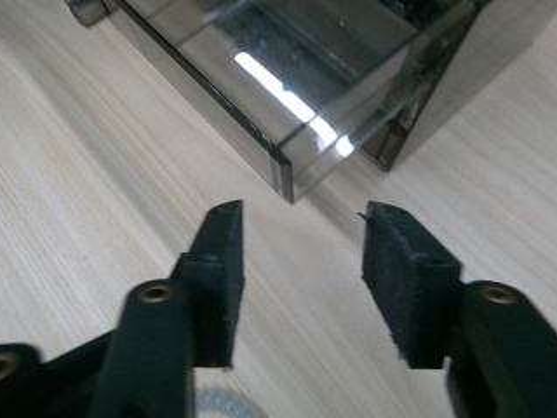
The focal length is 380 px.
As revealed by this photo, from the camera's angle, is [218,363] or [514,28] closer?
[218,363]

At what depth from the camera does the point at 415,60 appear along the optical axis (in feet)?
0.39

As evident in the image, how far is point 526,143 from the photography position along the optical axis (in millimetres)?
205

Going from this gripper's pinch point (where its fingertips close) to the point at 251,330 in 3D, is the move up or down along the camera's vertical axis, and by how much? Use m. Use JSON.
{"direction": "down", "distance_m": 0.047}

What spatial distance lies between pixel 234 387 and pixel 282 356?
0.03 m

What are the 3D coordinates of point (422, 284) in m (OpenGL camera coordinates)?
(0.028, -0.015, -0.074)

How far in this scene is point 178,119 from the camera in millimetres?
217

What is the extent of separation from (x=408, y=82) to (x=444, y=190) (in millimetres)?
87

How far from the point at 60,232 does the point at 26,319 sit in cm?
4.4

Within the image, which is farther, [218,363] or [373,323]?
[373,323]

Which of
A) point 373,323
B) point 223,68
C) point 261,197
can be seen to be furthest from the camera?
point 223,68

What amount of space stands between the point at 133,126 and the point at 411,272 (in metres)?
0.19

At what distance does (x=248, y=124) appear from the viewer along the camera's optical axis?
98 millimetres

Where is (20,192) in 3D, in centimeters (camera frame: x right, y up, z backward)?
(-14.2, 0.9, -20.3)

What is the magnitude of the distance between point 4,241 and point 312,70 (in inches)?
7.56

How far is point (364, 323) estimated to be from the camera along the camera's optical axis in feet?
0.57

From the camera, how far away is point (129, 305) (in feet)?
0.22

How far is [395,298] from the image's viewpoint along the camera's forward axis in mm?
85

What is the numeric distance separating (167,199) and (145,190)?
0.01 meters

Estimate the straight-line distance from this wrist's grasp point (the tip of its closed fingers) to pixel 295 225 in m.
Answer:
0.08

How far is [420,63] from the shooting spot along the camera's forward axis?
0.12m

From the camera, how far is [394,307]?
0.09 meters

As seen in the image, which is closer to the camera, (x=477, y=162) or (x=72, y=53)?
(x=477, y=162)

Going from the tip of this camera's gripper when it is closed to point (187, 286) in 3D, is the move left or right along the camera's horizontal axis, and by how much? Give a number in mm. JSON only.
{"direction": "left", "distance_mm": 25}

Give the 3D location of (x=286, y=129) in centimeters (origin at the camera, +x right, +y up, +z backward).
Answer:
(0.4, 4.4, -21.1)

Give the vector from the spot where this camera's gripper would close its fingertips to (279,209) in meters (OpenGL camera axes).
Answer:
(-0.007, 0.008, -0.082)

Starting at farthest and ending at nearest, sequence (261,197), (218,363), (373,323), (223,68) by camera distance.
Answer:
(223,68)
(261,197)
(373,323)
(218,363)
